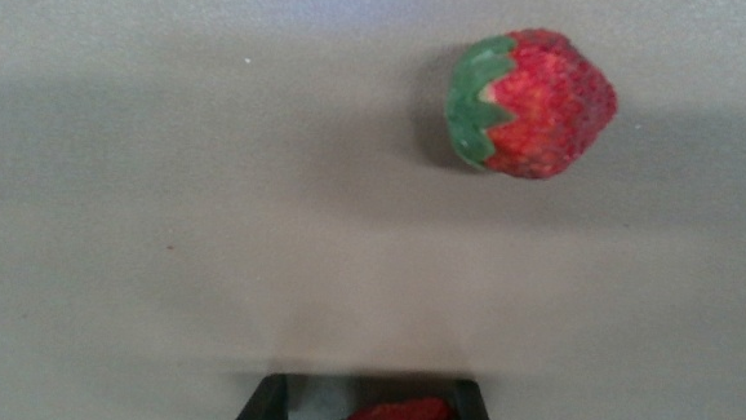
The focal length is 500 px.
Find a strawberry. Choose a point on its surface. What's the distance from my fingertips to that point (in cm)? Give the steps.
Where the fingertips would meet: at (371, 405), depth ~ 16.4 cm
Strawberry: at (528, 104), depth ~ 9.9 cm
Forward = object depth - fingertip depth = 9.9 - 16.4 = -6.5 cm
Right of the fingertips ~ 3.5 cm
Down from the fingertips ~ -8.3 cm
Total distance = sqrt(forward**2 + right**2 + down**2) = sqrt((-6.5)**2 + 3.5**2 + (-8.3)**2) = 11.1 cm
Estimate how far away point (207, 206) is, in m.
0.133
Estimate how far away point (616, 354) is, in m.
0.143
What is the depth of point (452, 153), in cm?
12.7
